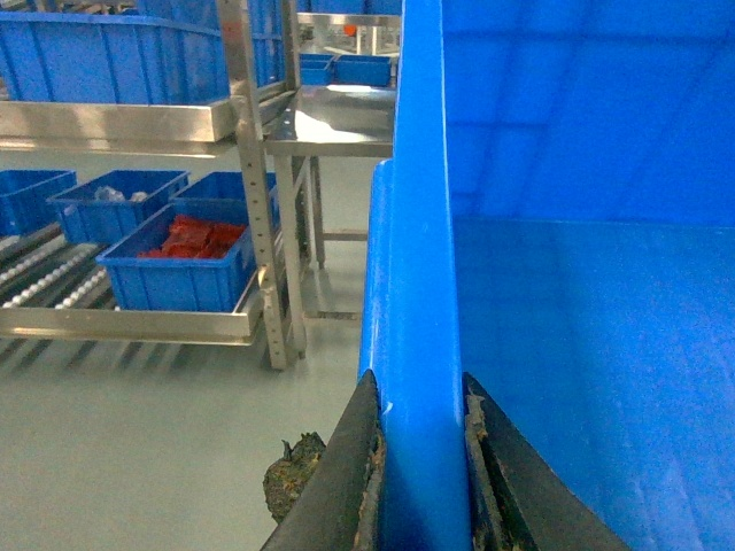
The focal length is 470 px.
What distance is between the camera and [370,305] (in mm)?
118

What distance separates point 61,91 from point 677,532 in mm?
1187

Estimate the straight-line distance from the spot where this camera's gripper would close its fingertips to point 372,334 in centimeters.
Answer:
1.6

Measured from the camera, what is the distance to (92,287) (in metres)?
1.364

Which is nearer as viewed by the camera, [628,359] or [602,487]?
[602,487]

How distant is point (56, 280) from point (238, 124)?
84.5 centimetres

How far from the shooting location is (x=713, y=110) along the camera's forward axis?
228mm

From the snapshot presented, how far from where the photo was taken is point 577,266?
0.966ft

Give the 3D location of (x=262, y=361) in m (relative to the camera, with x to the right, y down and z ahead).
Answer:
(-0.392, 0.258, 1.558)

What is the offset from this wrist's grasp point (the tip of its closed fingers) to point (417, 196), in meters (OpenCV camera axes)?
(0.000, -0.043, 0.010)

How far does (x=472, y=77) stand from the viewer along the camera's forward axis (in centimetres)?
22.0

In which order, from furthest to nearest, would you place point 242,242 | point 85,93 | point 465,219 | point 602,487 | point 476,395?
1. point 242,242
2. point 85,93
3. point 465,219
4. point 602,487
5. point 476,395

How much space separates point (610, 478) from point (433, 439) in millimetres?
189

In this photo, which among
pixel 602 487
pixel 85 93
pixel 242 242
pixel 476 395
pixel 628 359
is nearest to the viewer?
pixel 476 395

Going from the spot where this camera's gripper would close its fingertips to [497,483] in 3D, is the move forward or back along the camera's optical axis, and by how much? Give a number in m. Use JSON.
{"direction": "back", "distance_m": 0.027}

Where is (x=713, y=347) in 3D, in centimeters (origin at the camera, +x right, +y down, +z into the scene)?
(19.3, 3.7, 26.8)

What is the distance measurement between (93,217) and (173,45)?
90.6cm

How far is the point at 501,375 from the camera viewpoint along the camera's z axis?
0.251 metres

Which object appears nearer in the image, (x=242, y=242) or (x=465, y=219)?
(x=465, y=219)

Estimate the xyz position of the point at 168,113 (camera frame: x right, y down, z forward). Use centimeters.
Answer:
(-43.1, -35.0, 94.6)

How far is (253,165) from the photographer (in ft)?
3.731

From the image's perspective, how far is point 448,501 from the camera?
0.075 metres

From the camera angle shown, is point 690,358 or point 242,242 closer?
point 690,358

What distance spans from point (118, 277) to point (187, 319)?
20.7cm

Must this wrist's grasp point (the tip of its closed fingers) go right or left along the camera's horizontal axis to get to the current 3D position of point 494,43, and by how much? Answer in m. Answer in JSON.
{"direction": "right", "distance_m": 0.042}

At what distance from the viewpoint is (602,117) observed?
231mm
